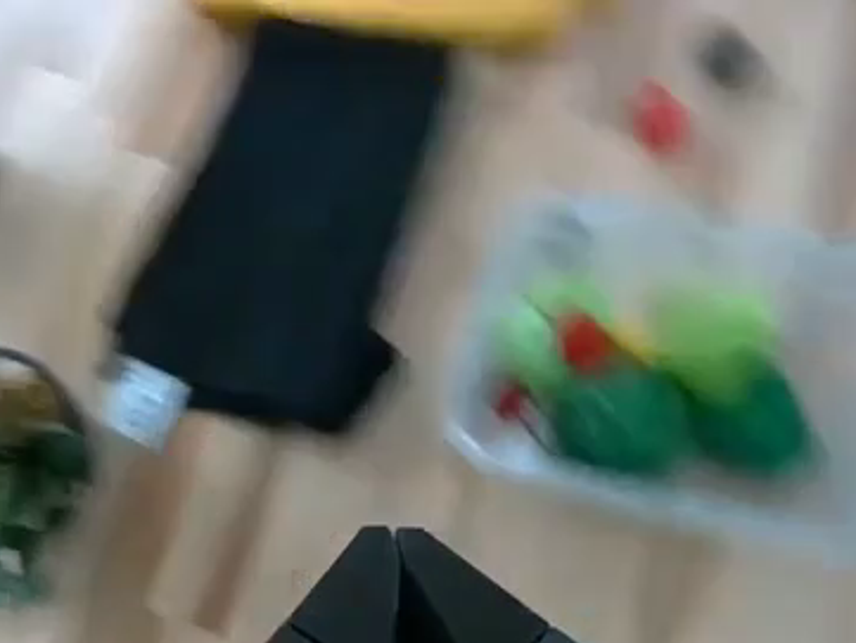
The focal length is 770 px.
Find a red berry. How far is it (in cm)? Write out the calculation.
Location: (584, 340)
Endpoints: (560, 321), (604, 365)
Size in the image = √((604 - 560)² + (365 - 321)²) = 62 px
Real size ≈ 2.8 cm
Depth = focal length × real size / size in the image = 770 × 2.8 / 62 = 34.8 cm
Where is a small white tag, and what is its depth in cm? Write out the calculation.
Location: (148, 392)
Endpoints: (130, 437), (158, 371)
Size in the image = √((158 - 130)² + (437 - 371)²) = 72 px
Real size ≈ 3.9 cm
Depth = focal length × real size / size in the image = 770 × 3.9 / 72 = 41.7 cm
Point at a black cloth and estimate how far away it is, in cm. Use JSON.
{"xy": [247, 309], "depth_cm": 42.7}
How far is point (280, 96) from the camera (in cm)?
45.5
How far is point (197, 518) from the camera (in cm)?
41.7
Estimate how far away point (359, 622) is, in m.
0.075
